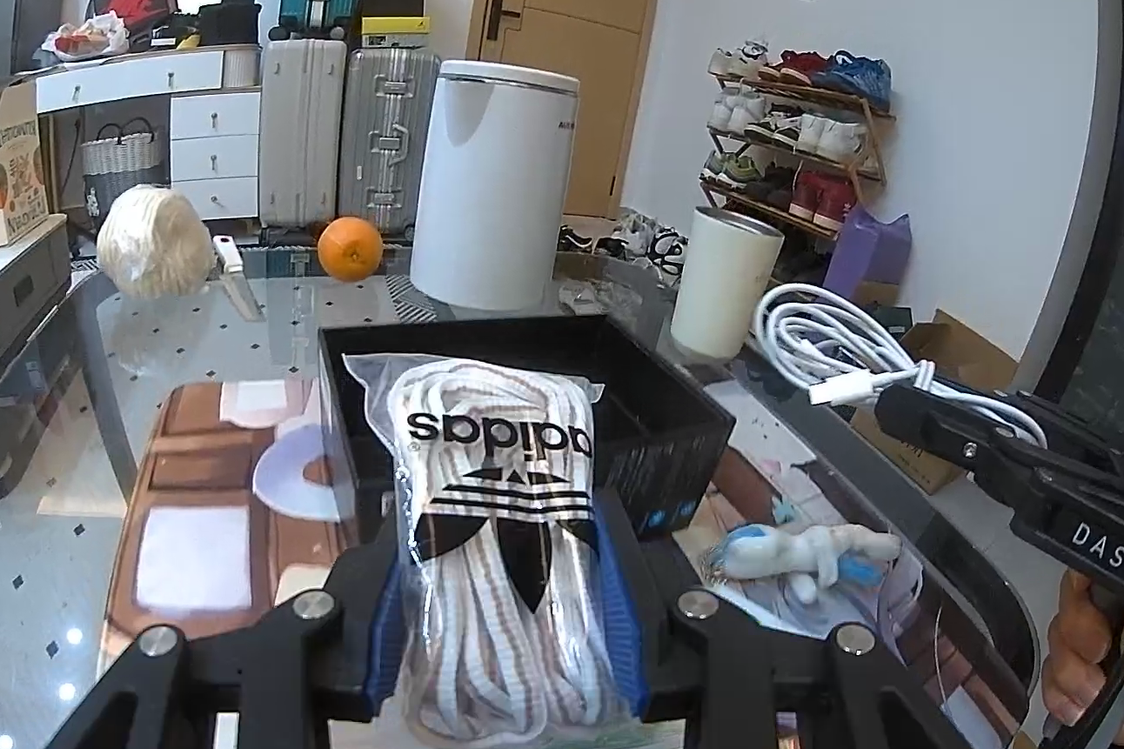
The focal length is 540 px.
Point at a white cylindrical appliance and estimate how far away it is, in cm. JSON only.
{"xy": [499, 149], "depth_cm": 42.7}
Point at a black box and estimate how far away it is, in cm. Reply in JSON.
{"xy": [664, 436], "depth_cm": 21.6}
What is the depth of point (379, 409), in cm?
12.2
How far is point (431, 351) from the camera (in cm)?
28.4
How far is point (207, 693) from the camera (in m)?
0.062
